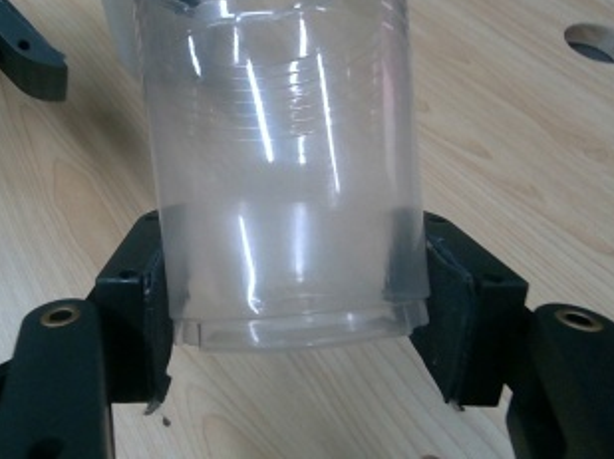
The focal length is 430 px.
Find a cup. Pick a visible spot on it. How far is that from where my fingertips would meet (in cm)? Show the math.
Where the fingertips would meet: at (279, 253), depth: about 11.2 cm
Cup: at (287, 181), depth: about 7.4 cm
Forward = object depth - fingertip depth = 7.4 - 11.2 = -3.8 cm
Right of the fingertips: about -0.2 cm
Down from the fingertips: about -1.5 cm
Straight-line distance = sqrt(forward^2 + right^2 + down^2) = sqrt((-3.8)^2 + (-0.2)^2 + (-1.5)^2) = 4.1 cm
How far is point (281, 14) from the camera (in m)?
0.072
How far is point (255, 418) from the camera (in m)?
0.187
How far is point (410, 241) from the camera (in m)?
0.081
